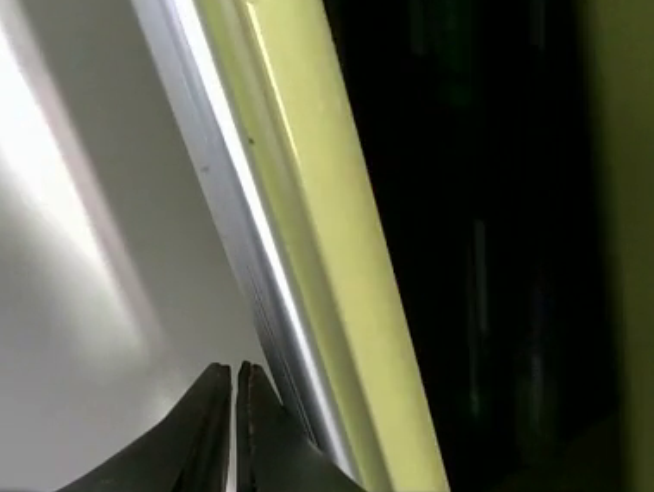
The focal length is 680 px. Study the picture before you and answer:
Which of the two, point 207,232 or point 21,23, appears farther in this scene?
point 207,232

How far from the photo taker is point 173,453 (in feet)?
0.30

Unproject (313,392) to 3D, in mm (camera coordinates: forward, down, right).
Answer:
(108, 24, -2)

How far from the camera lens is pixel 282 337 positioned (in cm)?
10.7

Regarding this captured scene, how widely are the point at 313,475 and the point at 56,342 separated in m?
0.10

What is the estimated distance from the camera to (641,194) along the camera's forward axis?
10.6 centimetres

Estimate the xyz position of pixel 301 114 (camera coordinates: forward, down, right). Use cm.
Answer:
(9.6, -1.8, -0.4)

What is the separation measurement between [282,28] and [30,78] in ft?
0.25

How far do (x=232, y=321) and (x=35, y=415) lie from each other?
5.5 centimetres

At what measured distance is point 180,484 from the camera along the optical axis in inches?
3.15

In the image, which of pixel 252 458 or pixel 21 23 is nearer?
pixel 252 458

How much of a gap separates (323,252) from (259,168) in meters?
0.02

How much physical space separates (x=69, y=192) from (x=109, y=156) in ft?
0.04

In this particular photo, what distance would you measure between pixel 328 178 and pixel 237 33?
2.4cm

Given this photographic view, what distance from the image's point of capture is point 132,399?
0.17 metres

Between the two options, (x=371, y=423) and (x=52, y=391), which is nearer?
(x=371, y=423)

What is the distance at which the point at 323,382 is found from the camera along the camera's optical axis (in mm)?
106

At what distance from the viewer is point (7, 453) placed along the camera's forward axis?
0.518ft

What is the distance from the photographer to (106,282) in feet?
0.53

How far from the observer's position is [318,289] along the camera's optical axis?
0.10 metres

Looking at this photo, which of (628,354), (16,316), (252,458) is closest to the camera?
(252,458)

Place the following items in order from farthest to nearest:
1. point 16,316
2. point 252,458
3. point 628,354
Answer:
1. point 16,316
2. point 628,354
3. point 252,458

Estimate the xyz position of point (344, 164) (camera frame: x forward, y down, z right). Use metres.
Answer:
(0.102, -0.012, 0.002)
